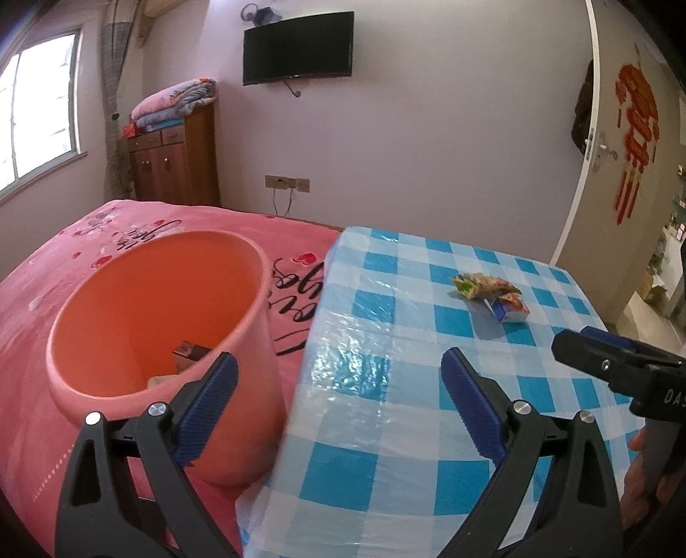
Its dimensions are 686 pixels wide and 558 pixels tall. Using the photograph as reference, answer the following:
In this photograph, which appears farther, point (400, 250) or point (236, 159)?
point (236, 159)

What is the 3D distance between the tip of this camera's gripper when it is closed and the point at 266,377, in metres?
0.08

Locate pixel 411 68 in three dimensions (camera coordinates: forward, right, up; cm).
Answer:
(102.0, 38.1, 111.5)

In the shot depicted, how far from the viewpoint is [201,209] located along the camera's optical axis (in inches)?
33.93

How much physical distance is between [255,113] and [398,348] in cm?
177.2

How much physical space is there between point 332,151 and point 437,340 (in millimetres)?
1439

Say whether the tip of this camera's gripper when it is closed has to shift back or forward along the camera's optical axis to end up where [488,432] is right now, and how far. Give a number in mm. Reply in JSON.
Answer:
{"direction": "back", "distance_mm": 67}

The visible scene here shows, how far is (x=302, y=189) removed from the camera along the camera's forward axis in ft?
5.46

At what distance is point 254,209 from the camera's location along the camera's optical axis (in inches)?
74.15

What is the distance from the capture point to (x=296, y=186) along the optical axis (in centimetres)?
166.7

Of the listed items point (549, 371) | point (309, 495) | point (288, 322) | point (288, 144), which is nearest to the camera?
point (309, 495)

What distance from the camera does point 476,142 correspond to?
114.1 centimetres

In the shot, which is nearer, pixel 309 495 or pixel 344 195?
pixel 309 495

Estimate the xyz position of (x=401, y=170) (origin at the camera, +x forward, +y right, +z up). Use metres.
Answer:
(1.389, 0.357, 0.627)

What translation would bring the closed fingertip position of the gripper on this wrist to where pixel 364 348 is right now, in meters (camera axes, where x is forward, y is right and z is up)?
(0.160, 0.029, -0.043)

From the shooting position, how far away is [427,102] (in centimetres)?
110.9

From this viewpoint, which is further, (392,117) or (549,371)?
(392,117)

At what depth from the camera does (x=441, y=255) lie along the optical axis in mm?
479

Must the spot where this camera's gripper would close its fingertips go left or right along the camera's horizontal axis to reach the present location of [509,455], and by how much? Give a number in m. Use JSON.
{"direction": "right", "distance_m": 0.044}

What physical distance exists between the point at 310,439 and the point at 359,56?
161.8 centimetres

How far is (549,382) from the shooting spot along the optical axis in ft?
0.81

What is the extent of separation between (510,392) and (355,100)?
1512mm

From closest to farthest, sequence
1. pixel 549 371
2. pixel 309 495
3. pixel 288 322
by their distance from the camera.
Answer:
pixel 309 495 → pixel 549 371 → pixel 288 322

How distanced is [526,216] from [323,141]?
4.312 ft

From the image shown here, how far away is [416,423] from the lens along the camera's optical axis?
0.22 m

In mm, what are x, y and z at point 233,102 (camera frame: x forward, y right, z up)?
(1429, -741, 1241)

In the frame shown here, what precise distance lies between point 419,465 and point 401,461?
0.057ft
